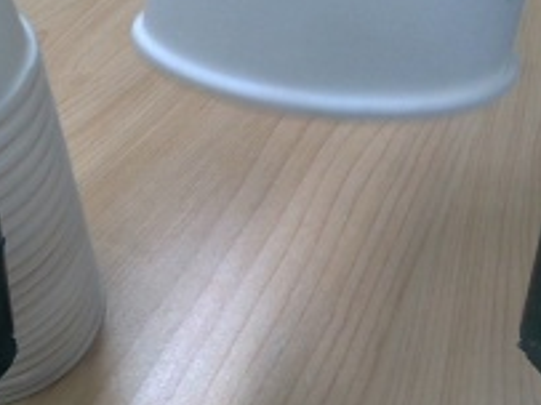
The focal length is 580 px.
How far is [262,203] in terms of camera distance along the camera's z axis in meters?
0.24

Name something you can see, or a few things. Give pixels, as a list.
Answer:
- single upside-down paper cup [334,6]

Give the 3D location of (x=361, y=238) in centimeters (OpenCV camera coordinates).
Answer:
(3.5, 1.4, 23.1)

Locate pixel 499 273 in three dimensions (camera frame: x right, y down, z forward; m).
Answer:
(0.086, 0.027, 0.224)

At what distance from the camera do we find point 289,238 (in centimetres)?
22.8

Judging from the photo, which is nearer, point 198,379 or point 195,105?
point 198,379

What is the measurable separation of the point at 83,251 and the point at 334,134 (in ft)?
0.46

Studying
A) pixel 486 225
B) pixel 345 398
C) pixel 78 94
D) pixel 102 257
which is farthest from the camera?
pixel 78 94

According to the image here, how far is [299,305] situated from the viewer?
8.12 inches

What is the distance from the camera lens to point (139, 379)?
181 millimetres

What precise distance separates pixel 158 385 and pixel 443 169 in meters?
0.16

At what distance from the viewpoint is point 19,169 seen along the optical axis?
129 mm

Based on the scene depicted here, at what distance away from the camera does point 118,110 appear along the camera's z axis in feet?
0.91

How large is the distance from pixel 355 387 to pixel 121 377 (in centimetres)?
7.6

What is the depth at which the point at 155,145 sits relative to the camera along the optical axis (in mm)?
261

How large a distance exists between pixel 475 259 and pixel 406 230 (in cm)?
2.8

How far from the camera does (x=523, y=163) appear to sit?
269 millimetres

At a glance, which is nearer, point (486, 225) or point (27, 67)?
point (27, 67)
